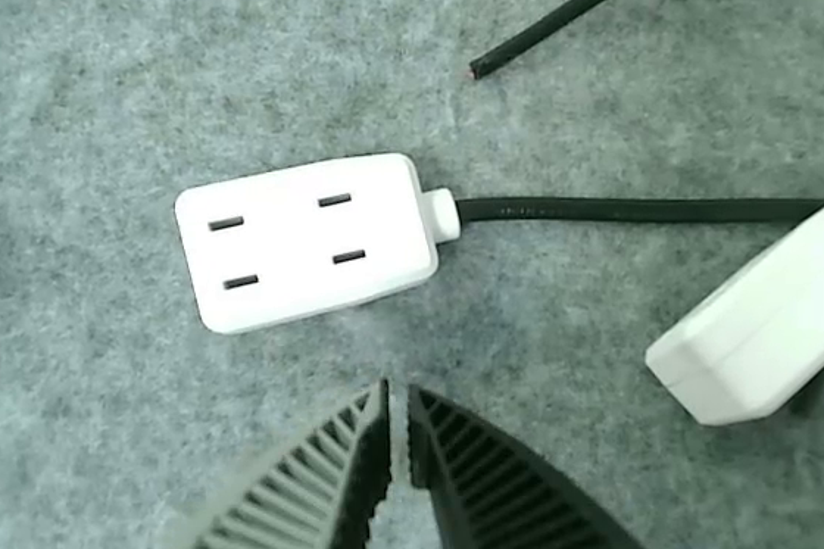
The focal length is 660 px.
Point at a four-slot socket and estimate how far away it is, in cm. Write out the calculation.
Position in the image: (308, 242)
Endpoints: (188, 266), (455, 205)
Size in pixels = sqrt((455 - 188)^2 + (266 - 205)^2) = 274 px
True size ≈ 5.6 cm
Distance = focal length * true size / size in pixels = 660 * 5.6 / 274 = 13.5 cm
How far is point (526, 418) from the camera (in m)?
0.150
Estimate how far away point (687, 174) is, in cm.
15.3
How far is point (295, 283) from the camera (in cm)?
13.4
